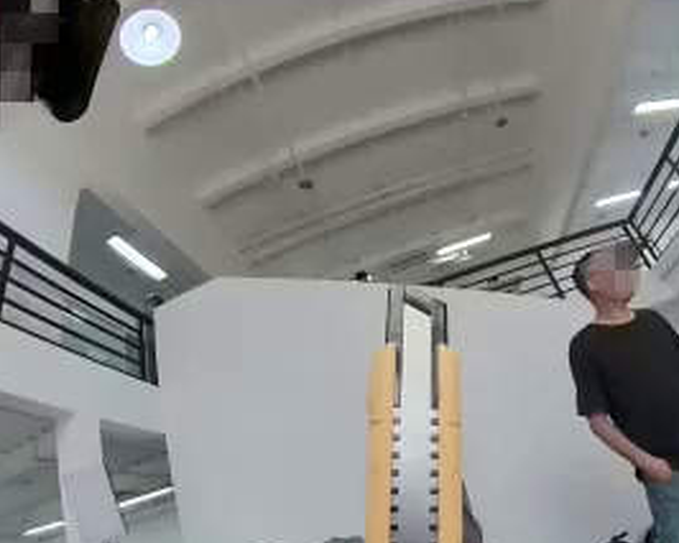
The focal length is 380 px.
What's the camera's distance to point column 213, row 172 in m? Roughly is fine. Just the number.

6.6

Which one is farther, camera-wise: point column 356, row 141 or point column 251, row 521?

point column 356, row 141

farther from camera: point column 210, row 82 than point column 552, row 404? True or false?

true

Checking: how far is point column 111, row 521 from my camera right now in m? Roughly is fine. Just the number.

1.8

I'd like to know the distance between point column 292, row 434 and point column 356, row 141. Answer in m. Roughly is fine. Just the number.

4.8

